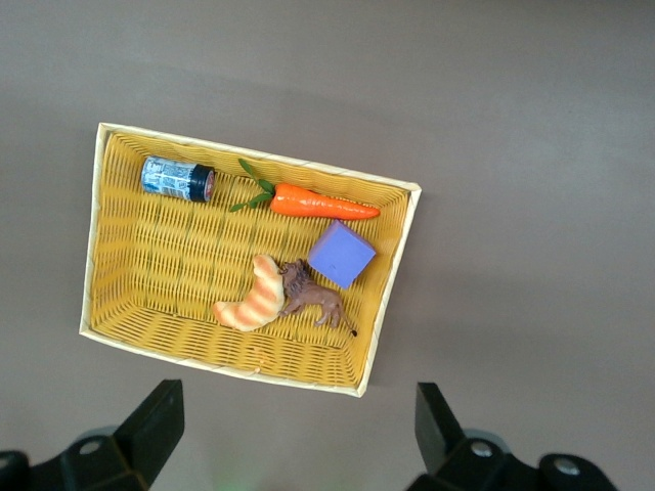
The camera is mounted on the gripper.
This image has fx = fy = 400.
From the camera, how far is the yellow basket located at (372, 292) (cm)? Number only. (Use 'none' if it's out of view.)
53.3
